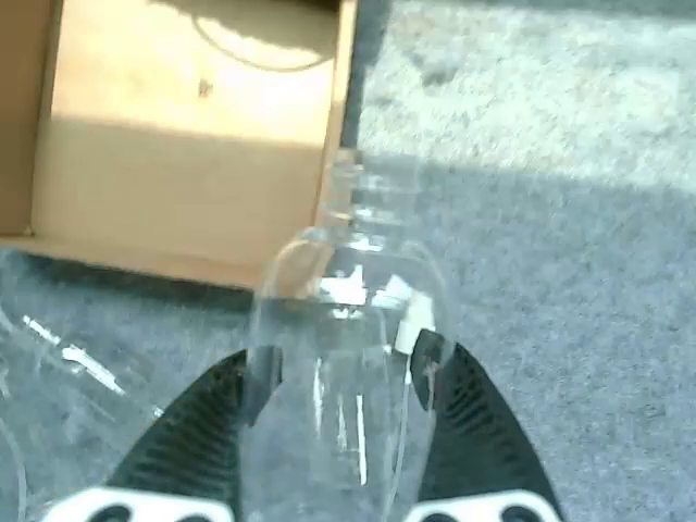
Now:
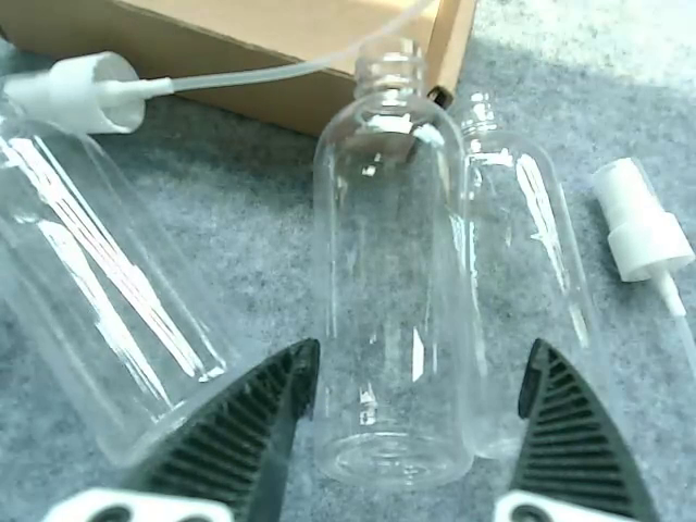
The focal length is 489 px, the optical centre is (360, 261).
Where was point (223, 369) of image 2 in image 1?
hidden
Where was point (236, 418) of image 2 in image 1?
on the gripper
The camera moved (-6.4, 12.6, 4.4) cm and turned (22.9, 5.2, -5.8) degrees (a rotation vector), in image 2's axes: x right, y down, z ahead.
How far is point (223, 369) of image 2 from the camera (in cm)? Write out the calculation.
In image 1: hidden, so can't triangulate
Estimated depth: about 14.1 cm
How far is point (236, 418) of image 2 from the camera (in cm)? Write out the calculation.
In image 1: it moves with the camera, so can't triangulate
Estimated depth: about 9.3 cm
